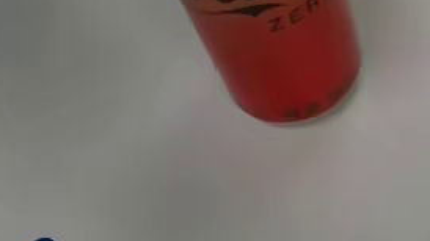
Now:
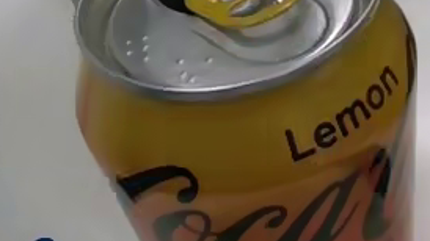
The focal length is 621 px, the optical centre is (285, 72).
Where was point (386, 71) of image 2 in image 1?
out of view
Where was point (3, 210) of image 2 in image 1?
[107, 30]
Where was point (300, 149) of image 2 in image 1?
out of view
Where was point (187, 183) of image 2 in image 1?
out of view
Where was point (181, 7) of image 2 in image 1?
out of view
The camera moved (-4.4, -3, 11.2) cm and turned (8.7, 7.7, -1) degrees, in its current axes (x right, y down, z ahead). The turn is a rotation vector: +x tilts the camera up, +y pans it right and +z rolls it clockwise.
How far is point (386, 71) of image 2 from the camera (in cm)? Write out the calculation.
Match in image 1: out of view, so can't triangulate
Depth by eye ≈ 11.3 cm
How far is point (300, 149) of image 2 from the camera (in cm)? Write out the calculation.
Match in image 1: out of view, so can't triangulate
Depth by eye ≈ 10.5 cm
